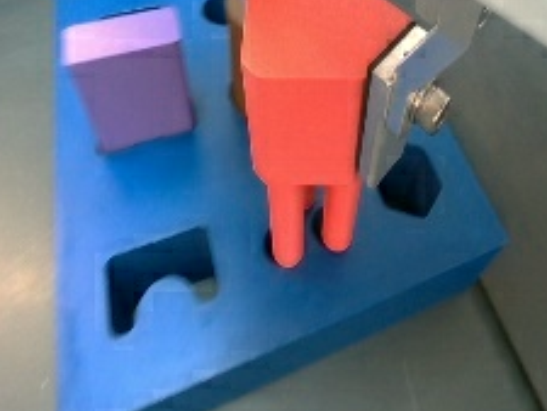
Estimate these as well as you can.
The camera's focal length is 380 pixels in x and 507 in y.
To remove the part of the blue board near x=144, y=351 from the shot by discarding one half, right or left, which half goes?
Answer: Left
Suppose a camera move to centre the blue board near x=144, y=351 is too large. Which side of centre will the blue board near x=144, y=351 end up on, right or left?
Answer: Right
